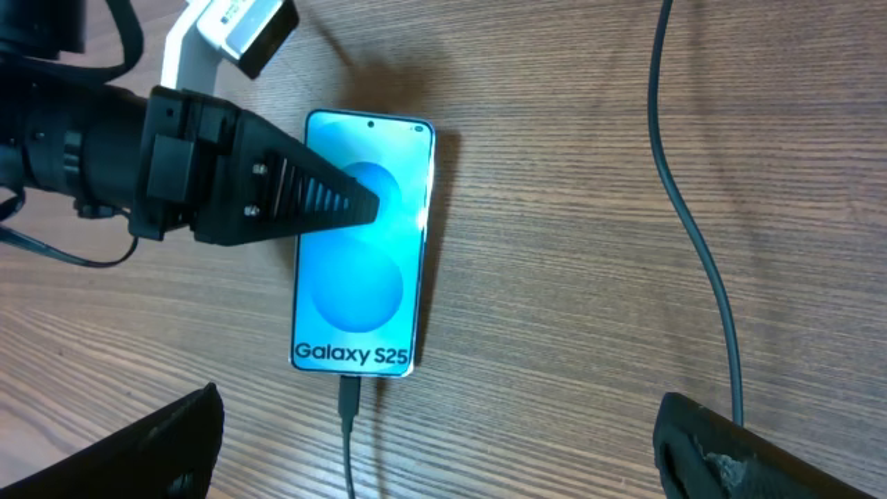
<question>What's the approach-axis offset to the phone at column 358, row 262 from the fingertips (centimeters)? Roughly is fine. Answer in JSON.</question>
<answer>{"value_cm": 15}</answer>
<question>Horizontal alignment with the phone at column 358, row 262 requires moving which way, left or right? Answer in JSON.</question>
<answer>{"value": "left"}</answer>
